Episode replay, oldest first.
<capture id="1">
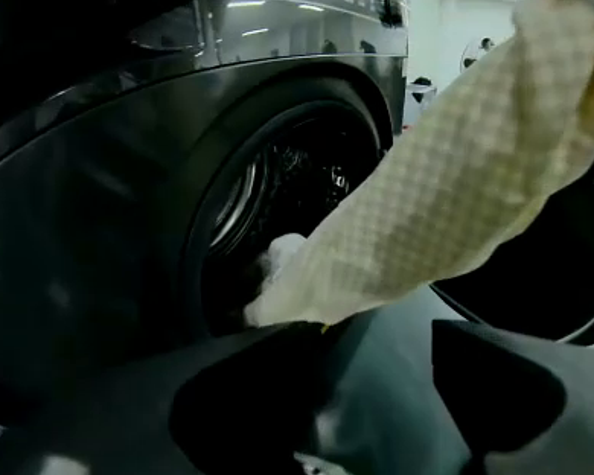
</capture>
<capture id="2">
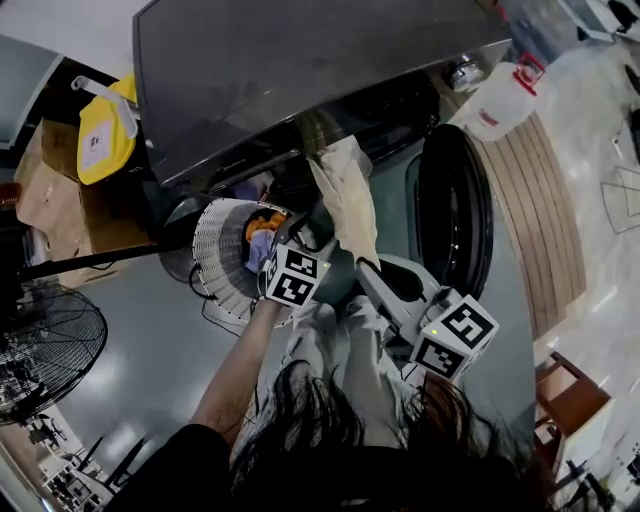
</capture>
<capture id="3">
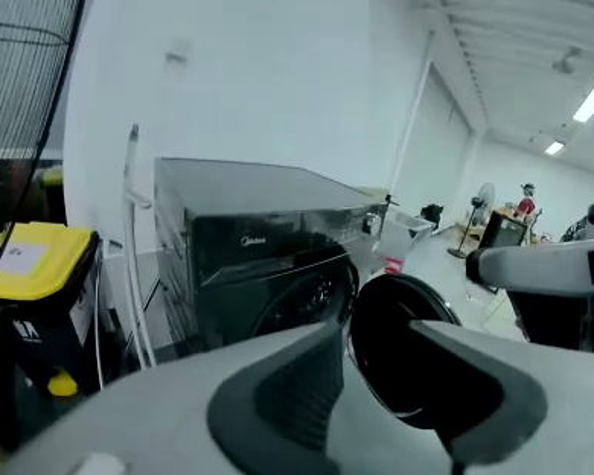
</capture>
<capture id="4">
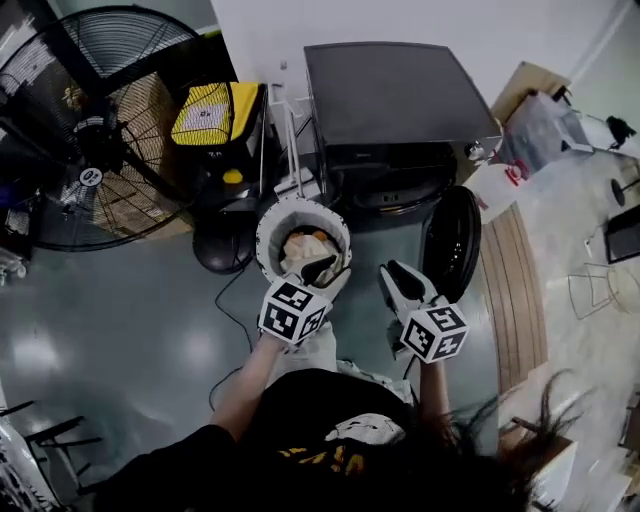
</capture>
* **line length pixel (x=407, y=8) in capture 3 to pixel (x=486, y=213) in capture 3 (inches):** 133.7
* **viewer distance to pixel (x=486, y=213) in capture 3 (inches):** 117.8
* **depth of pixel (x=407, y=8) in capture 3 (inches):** 44.9
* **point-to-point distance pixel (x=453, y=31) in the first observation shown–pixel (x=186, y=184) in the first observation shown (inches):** 209.8
